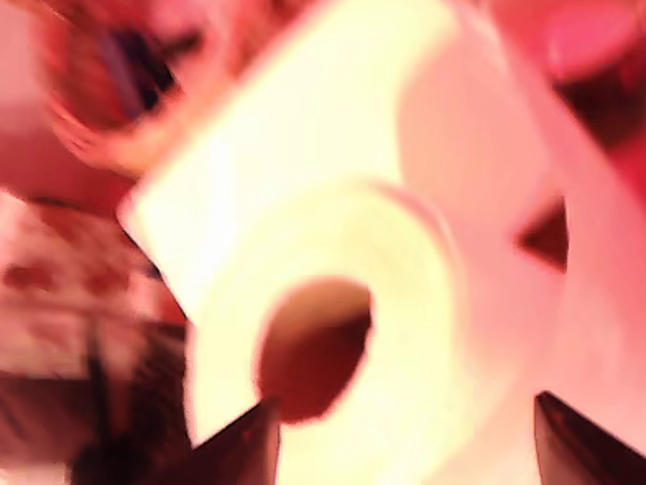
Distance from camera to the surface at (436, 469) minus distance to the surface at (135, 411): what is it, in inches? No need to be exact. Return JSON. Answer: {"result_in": -12}
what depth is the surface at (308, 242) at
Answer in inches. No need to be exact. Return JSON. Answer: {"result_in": 9}
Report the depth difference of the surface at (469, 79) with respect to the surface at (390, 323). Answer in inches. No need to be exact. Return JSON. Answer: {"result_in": 6}
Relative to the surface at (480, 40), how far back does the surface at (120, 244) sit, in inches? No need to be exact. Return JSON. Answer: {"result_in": 7}
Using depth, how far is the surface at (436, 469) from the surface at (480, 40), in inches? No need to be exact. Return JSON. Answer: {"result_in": 9}
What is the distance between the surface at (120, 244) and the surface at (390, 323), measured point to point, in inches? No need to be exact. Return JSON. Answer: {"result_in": 14}
